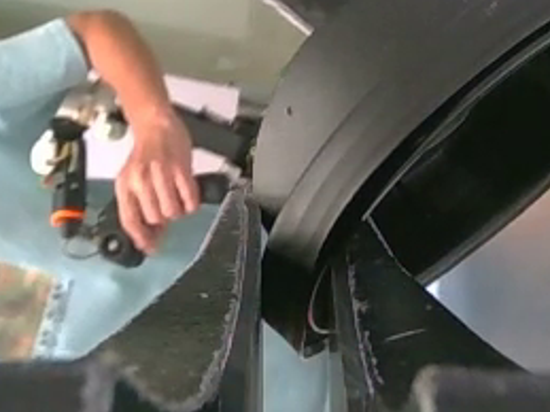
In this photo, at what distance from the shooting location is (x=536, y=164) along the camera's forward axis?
17.4 cm

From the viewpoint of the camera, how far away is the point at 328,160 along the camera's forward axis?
0.113 m

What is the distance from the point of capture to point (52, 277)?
3.387 feet

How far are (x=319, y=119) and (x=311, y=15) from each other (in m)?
0.052

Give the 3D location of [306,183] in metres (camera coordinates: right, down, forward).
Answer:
(0.004, -0.003, 0.114)

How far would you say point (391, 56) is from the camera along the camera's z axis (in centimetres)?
11.3

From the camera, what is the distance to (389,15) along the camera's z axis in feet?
0.392

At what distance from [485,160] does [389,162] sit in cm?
7.5

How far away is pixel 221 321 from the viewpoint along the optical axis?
0.087 m

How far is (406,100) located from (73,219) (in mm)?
971

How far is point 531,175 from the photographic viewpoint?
17.5 cm

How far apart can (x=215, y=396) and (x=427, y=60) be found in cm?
7.5

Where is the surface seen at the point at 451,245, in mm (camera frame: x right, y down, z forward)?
(38, 8, 180)

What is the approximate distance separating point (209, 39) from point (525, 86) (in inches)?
109.56

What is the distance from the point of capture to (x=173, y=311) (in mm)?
90

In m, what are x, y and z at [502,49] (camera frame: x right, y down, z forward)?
(0.030, -0.021, 0.107)

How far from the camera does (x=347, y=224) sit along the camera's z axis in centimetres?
11.4

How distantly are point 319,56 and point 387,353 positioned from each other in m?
0.060
